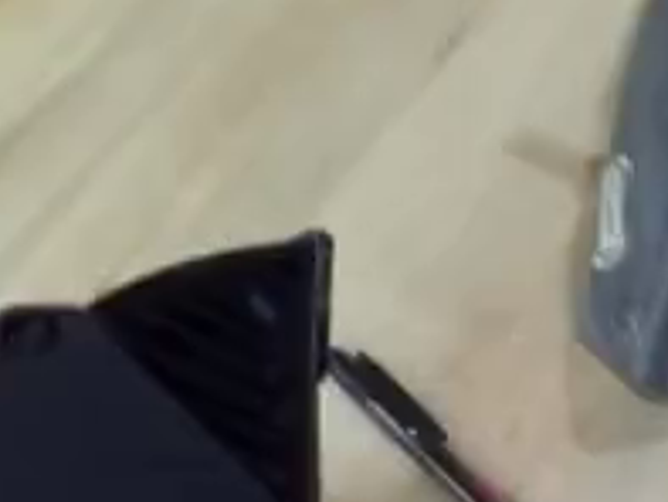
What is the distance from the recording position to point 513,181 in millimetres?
484

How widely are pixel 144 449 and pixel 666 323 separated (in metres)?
0.32

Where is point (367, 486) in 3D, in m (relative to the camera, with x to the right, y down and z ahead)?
(0.012, 0.085, 0.458)

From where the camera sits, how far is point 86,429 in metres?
0.13

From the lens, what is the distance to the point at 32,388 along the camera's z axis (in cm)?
13.8

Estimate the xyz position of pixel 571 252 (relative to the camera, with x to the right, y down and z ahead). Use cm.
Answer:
(9.0, 0.0, 47.1)

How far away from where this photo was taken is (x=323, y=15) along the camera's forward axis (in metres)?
0.52

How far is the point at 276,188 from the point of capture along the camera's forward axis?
1.646 ft

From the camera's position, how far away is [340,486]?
460 millimetres

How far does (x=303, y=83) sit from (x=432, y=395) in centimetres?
14.3

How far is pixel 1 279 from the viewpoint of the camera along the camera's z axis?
20.15 inches

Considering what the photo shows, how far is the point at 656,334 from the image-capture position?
1.387ft

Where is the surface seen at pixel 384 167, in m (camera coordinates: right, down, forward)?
(0.020, -0.034, 0.495)

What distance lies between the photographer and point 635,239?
41.1cm
